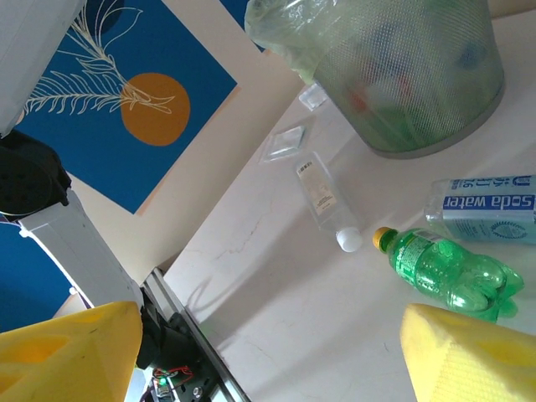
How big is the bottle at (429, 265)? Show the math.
Real size: about 15.2 cm
Edge pixels: (373, 242), (513, 301)
Apparent size = sqrt((513 - 373)^2 + (301 - 242)^2) = 152 px
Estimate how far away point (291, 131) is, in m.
0.766
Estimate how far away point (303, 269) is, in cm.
49.7
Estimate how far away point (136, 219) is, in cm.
77.3
